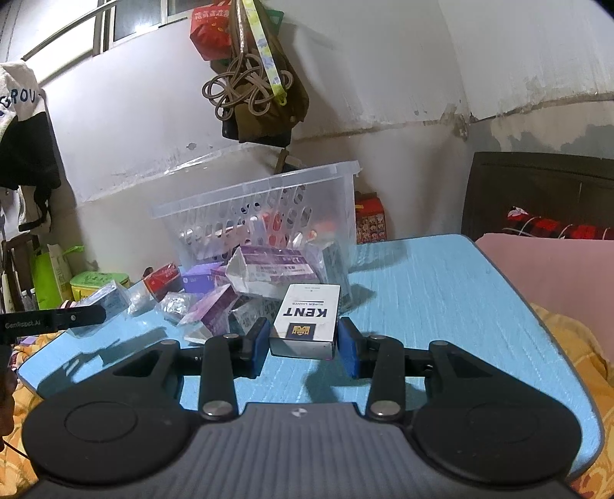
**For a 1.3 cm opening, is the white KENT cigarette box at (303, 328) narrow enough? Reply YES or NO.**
NO.

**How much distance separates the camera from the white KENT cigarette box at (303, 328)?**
It's about 12.8 cm away.

